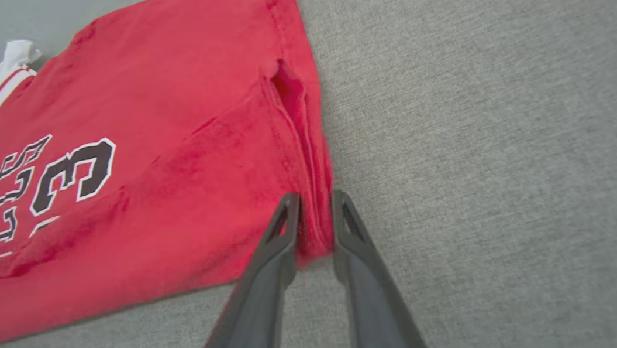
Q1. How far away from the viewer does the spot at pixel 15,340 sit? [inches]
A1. 6.6

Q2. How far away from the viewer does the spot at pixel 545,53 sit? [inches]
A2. 4.8

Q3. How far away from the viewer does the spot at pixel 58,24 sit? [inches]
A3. 12.2

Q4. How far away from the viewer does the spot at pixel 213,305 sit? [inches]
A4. 5.2

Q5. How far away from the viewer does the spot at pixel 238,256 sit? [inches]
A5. 5.1

